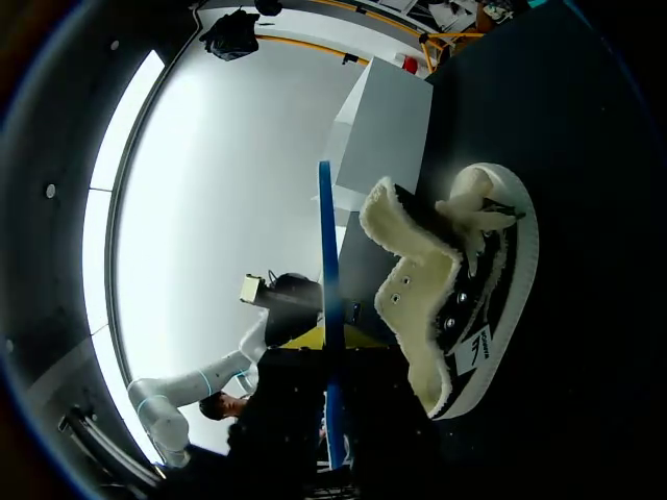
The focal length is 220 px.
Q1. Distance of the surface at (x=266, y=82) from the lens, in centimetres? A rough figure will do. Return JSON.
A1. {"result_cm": 132}

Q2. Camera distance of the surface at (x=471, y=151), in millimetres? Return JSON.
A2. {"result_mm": 232}

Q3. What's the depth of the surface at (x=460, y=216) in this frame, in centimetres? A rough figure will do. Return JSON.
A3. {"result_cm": 14}

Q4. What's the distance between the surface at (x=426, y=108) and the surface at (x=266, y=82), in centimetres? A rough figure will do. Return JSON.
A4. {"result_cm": 161}

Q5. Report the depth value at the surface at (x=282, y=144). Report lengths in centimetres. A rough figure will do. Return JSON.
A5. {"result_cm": 143}

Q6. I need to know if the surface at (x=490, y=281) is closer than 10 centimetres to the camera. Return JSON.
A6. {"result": false}

